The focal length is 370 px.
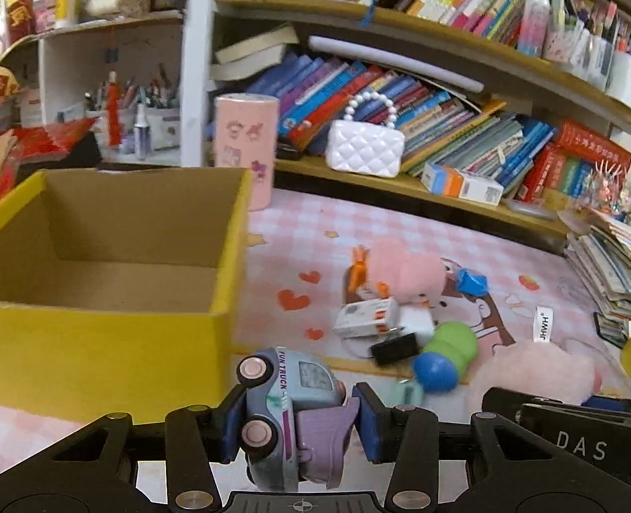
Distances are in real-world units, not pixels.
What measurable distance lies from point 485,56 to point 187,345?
0.668m

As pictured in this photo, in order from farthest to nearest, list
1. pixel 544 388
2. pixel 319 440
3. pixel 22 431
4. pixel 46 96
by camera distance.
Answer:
1. pixel 46 96
2. pixel 22 431
3. pixel 544 388
4. pixel 319 440

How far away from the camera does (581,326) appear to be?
16.25 inches

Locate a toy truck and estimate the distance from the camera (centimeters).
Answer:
(290,417), 11.2 centimeters

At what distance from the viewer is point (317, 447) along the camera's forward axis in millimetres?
108

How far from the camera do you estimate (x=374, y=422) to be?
0.321 feet

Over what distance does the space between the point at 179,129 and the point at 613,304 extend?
868 millimetres

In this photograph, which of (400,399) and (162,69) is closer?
(400,399)

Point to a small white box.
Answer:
(367, 317)

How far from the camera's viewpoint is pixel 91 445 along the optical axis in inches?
2.83

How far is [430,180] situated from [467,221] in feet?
0.371

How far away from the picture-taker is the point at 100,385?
18.9 cm

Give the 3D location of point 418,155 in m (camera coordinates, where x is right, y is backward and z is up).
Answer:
(0.180, -0.624, 0.182)

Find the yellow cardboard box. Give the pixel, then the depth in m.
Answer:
(70, 337), 0.167 m

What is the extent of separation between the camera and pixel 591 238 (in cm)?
52.2

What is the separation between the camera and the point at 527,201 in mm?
646

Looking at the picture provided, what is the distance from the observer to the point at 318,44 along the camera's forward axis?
20.75 inches

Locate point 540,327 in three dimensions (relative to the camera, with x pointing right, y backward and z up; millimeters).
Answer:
(131, -184, -37)

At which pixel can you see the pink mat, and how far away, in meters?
[469,246], 0.542 meters

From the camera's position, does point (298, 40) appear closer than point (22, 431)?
No

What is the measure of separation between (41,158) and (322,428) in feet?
2.190
